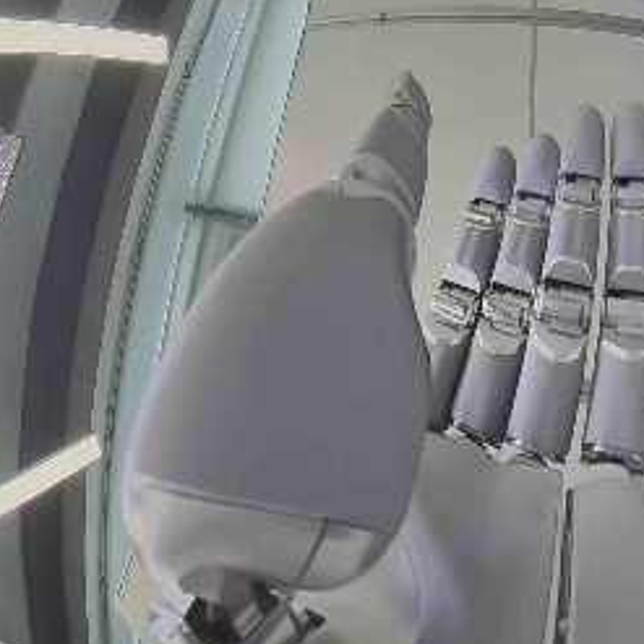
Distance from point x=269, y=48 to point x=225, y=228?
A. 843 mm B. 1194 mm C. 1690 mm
A

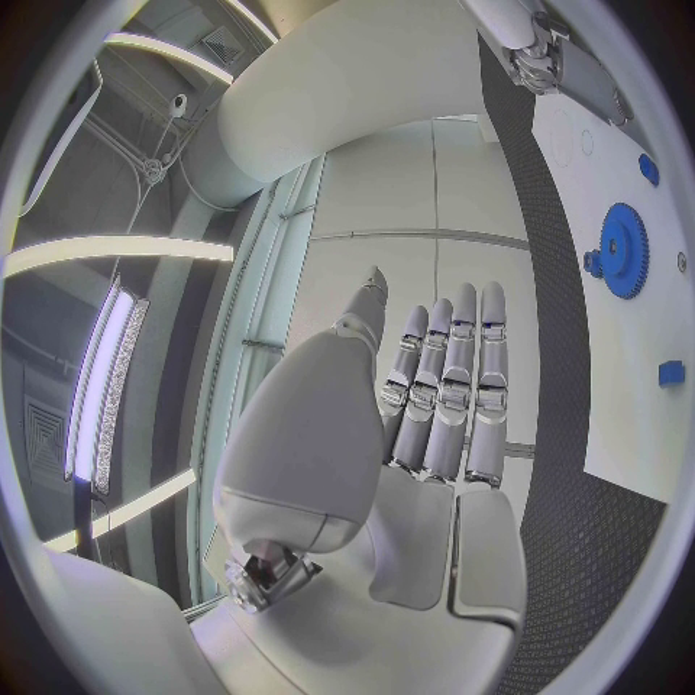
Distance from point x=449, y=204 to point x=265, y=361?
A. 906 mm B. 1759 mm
B

